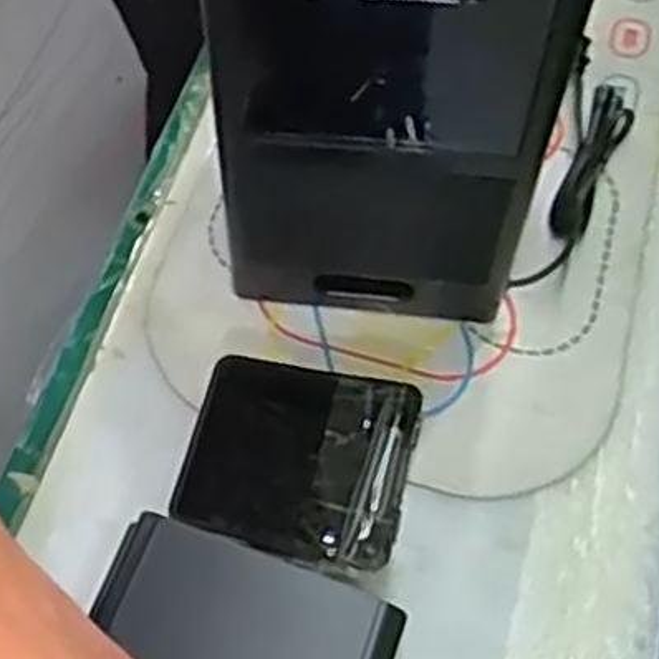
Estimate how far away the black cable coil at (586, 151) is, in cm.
79.6
